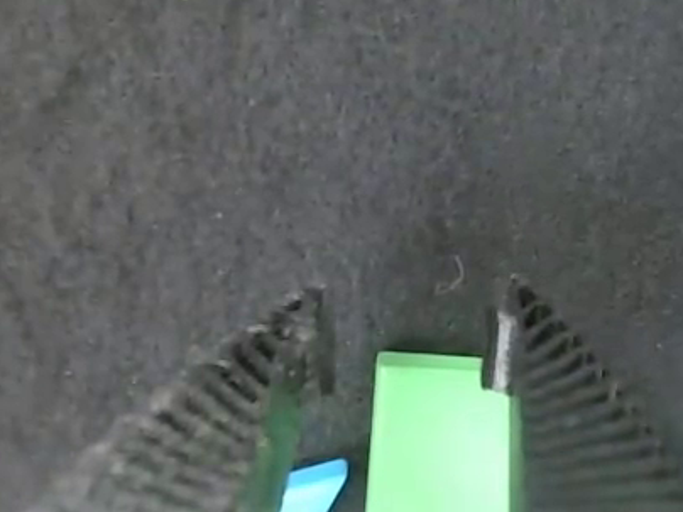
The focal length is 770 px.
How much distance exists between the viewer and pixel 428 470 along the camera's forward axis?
0.464 feet

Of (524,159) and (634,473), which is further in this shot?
(524,159)

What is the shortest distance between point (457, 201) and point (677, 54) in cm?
4.7

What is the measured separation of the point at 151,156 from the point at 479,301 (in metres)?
0.066

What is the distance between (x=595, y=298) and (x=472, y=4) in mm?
59

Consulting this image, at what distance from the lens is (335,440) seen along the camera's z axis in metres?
0.151

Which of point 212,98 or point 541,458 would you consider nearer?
point 541,458

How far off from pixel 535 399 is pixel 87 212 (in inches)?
3.48

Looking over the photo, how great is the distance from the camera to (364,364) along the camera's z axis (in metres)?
0.147

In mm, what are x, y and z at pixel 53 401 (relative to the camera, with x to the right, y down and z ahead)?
(-55, 28, 152)

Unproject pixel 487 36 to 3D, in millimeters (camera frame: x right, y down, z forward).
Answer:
(26, -39, 133)

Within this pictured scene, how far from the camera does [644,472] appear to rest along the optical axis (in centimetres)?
8.8

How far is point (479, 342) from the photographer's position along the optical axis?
145 mm

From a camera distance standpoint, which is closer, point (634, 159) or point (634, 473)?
point (634, 473)

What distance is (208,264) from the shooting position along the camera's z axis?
0.145 m

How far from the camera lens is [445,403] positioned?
0.455 feet

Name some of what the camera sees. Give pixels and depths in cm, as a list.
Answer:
- green square (442, 452): 14.1 cm
- light blue triangle (301, 509): 14.2 cm

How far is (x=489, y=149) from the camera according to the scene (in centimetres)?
13.8
